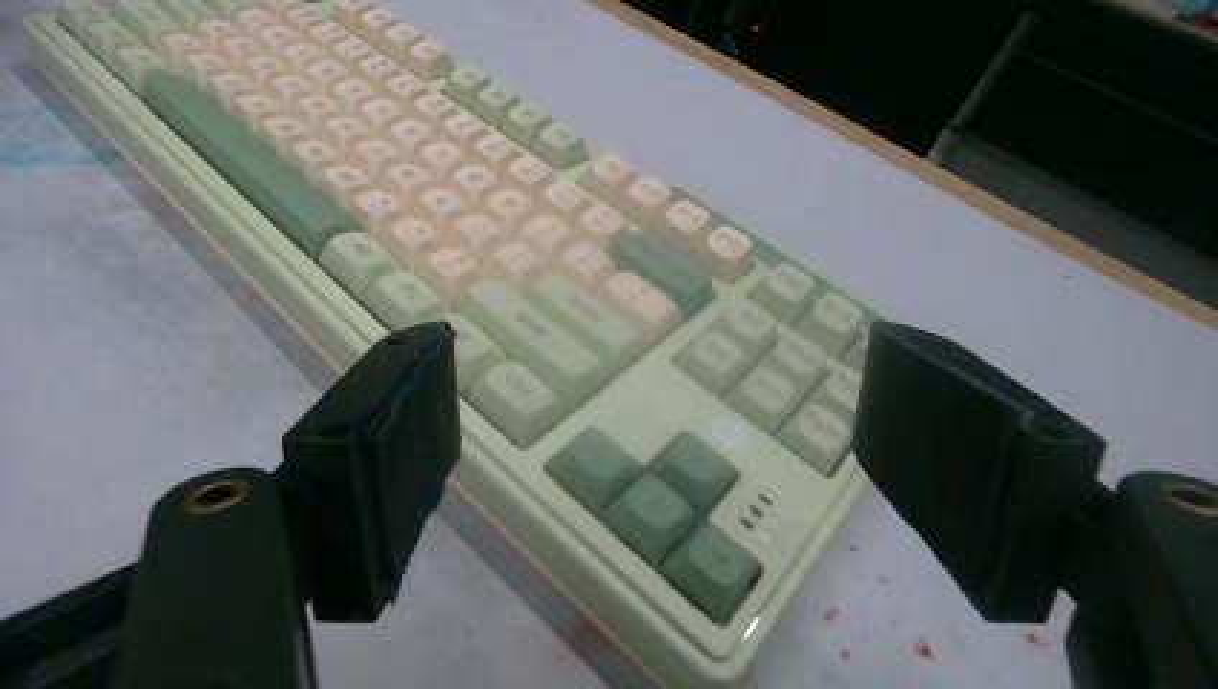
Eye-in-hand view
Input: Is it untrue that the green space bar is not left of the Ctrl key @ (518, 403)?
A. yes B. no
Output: A.
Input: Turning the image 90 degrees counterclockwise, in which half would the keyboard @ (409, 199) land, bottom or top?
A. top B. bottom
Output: B.
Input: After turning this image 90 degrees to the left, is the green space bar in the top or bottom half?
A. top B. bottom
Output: B.
